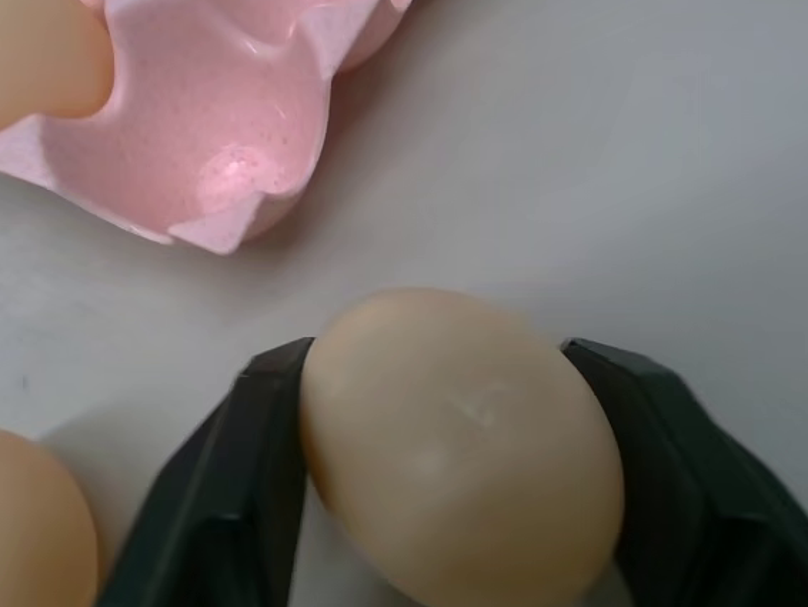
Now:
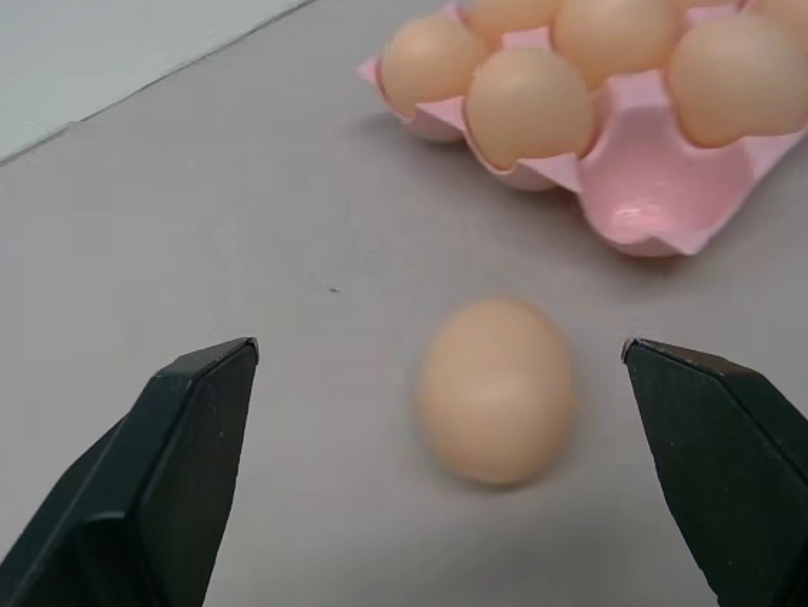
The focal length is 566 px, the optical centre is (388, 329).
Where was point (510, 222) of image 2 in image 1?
[53, 234]
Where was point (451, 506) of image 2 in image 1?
out of view
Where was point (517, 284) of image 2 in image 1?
[58, 345]
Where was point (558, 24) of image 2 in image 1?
out of view
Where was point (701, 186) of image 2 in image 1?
[277, 109]
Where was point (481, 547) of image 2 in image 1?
out of view
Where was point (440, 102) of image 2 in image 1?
out of view
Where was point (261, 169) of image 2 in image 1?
out of view
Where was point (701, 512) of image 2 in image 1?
on the gripper
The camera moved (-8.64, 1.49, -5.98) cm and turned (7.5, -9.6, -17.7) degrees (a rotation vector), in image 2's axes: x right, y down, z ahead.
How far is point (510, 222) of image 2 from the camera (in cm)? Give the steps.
In image 1: (53, 234)
Lens distortion: small
With the camera's turn undone = (53, 234) rotated by (-7.5, 9.6, 17.7) degrees = (204, 238)
Disparity in x = 204 - 510 = -306 px
Pixels from centre = 204 - 388 = -184 px
Depth = (focal length * move right - pixels from centre * move ahead) / disparity = (566 * (-8.64) - (-184) * (-5.98)) / (-306) = (-4890.24 - 1100.32) / (-306) = -5990.56 / (-306) = 19.6 cm
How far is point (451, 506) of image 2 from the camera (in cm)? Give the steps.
In image 1: out of view, so can't triangulate
Estimated depth: about 13.9 cm
